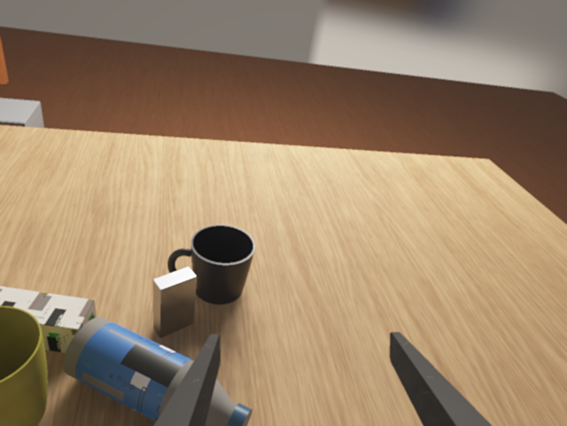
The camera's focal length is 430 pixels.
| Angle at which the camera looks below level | 33 deg |
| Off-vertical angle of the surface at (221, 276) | 5 deg |
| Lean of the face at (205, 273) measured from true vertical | 5 deg |
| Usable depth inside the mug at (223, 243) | 7 cm |
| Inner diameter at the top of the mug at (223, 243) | 8 cm |
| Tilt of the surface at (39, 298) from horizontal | 0 deg |
